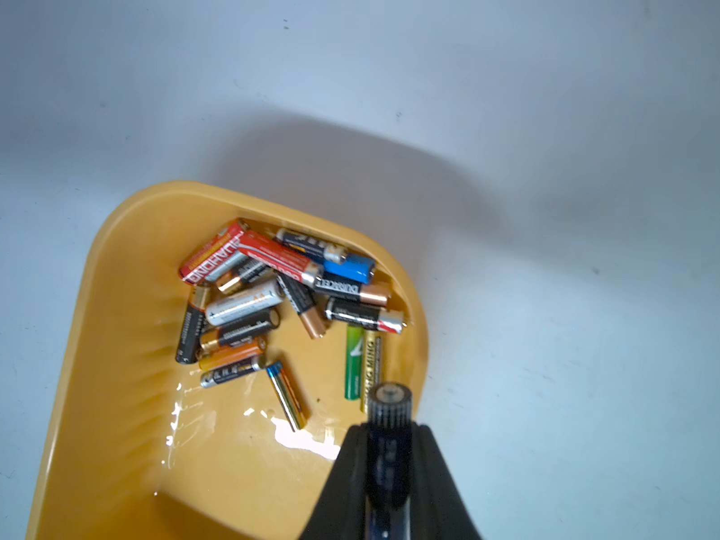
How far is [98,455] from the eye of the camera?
177mm

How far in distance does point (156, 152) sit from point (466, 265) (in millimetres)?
219

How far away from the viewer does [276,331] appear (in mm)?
203

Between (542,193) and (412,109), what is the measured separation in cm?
9.3

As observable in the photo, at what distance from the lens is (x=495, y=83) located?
0.176 metres

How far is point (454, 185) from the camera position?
0.597 feet

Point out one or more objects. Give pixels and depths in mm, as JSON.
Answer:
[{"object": "dark blue battery", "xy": [389, 400], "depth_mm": 86}]

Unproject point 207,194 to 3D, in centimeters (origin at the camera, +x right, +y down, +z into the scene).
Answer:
(-6.8, -3.2, 14.3)

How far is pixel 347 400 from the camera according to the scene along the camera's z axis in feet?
0.641

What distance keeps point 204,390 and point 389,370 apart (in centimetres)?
12.7

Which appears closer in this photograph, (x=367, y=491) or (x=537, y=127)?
(x=367, y=491)

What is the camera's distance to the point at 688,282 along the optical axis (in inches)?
6.28

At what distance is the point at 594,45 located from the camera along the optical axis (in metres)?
0.166

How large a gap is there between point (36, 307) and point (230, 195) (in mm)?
206

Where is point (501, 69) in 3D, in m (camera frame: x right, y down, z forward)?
(0.086, -0.113, 0.176)

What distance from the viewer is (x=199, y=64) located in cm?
21.0

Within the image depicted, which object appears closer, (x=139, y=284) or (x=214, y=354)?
(x=139, y=284)
